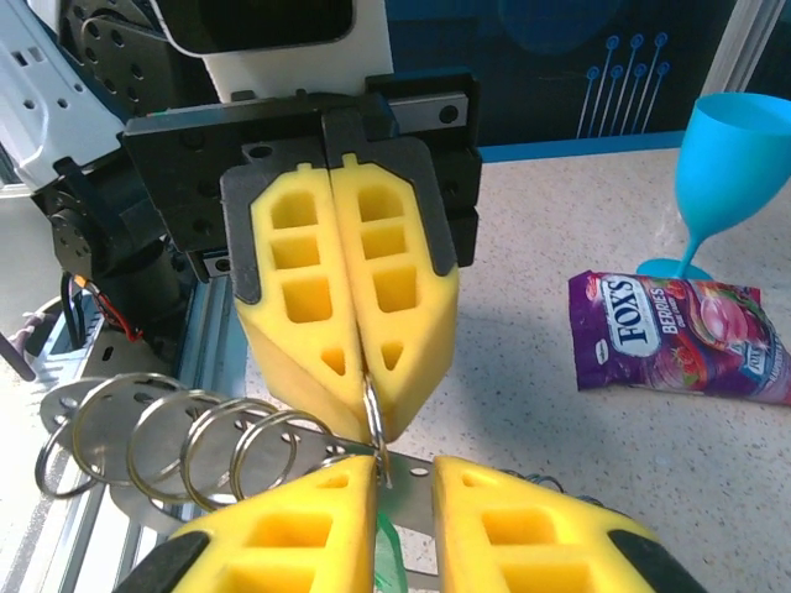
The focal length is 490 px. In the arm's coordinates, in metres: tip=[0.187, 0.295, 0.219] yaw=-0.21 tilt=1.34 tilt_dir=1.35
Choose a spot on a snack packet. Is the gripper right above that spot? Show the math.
Snack packet: pixel (660, 334)
Where the gripper would land: (403, 512)
Gap right in the picture ≈ 0.204 m
Gap up in the picture ≈ 0.221 m
Picture right, in the arm's axes = (cos(yaw), sin(yaw)) = (cos(-0.21), sin(-0.21)) = (0.978, -0.208)
Picture up, in the arm's axes = (-sin(yaw), cos(yaw)) = (0.208, 0.978)
Move = gap right × picture right + gap up × picture up = 0.204 × (0.978, -0.208) + 0.221 × (0.208, 0.978) = (0.245, 0.174) m
Goal = tip + move = (0.187, 0.295) + (0.245, 0.174) = (0.432, 0.469) m
Length of the move = √(0.245² + 0.174²) = 0.301 m
Lined up (within 0.02 m)? 0.301 ≥ 0.02, so no
